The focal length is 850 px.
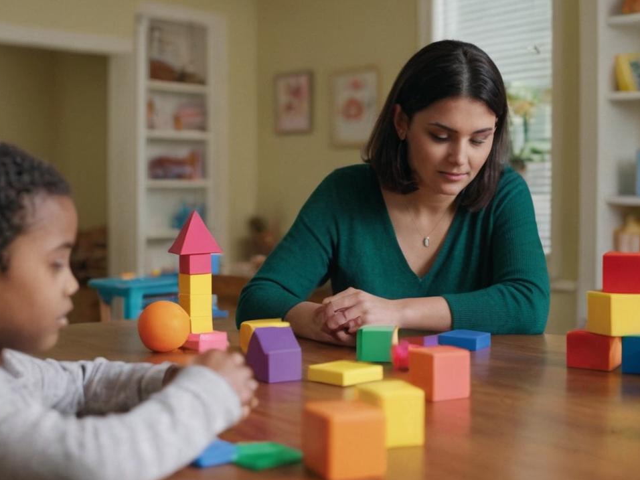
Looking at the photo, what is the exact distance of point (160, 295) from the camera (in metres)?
3.73

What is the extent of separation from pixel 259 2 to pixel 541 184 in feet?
9.36

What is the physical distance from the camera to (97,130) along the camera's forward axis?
7088 mm

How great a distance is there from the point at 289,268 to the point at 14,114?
6.12 metres

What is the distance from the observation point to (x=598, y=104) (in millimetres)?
3959

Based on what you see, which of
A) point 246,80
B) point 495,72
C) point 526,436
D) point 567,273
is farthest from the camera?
point 246,80

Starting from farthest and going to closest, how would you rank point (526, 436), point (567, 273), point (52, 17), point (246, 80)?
point (246, 80) > point (52, 17) > point (567, 273) > point (526, 436)

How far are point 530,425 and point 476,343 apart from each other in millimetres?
502

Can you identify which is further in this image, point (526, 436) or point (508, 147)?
point (508, 147)

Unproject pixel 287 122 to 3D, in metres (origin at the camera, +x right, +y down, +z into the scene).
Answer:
(-0.23, -0.84, 6.10)

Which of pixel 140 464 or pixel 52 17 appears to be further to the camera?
pixel 52 17

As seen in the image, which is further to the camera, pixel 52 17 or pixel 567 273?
pixel 52 17

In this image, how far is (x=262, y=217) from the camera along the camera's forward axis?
6353mm

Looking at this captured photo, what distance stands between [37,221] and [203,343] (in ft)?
2.27

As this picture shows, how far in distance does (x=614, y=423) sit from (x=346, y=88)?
15.5ft

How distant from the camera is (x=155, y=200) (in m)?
5.96

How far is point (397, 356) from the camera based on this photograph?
1.35m

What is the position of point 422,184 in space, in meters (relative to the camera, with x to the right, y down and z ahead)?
(0.24, -0.13, 2.05)

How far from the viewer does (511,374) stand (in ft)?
4.39

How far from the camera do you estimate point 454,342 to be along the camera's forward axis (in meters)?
1.55

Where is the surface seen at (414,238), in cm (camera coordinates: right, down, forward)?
(23, 0, 208)

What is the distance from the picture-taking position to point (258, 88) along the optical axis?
6.36 meters

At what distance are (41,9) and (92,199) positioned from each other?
2.23m
